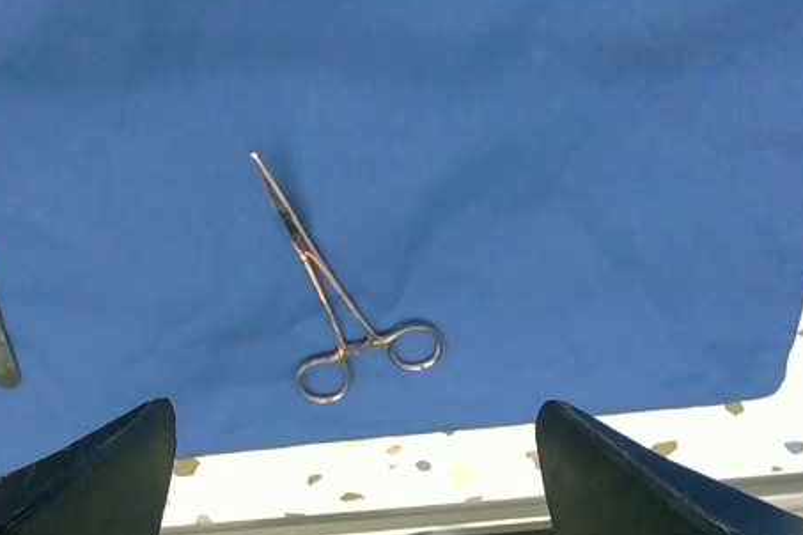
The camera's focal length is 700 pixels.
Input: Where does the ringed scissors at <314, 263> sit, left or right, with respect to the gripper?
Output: Left
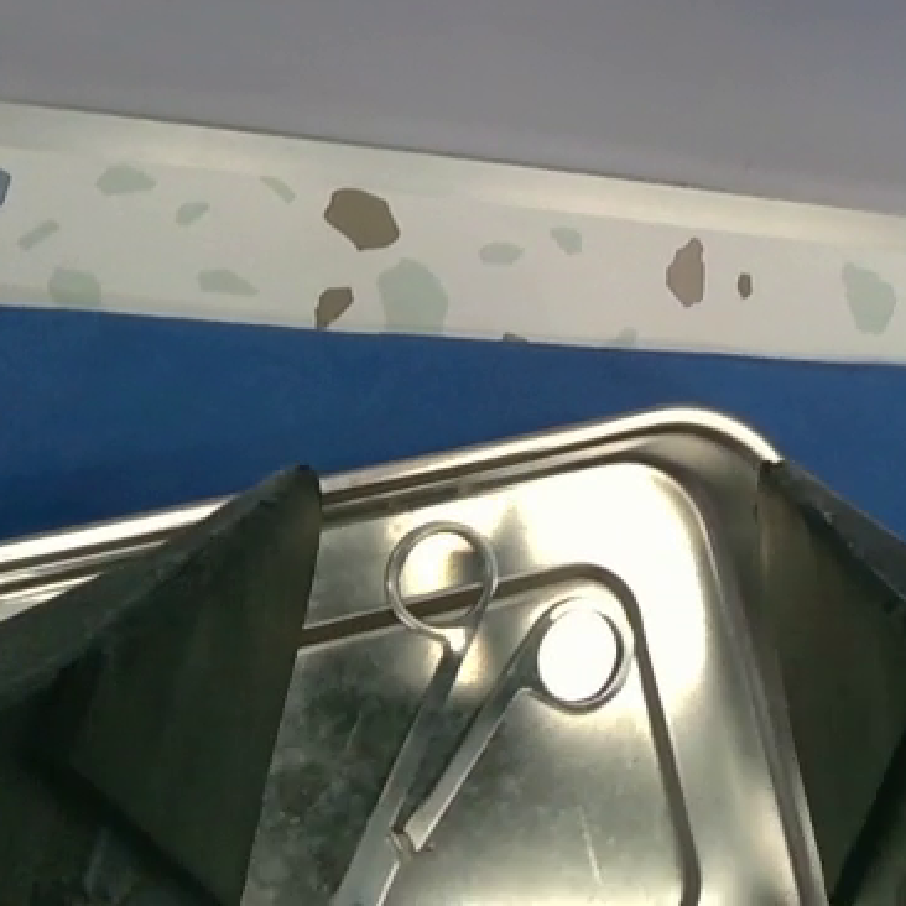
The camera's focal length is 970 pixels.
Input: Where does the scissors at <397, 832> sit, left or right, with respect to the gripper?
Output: Left
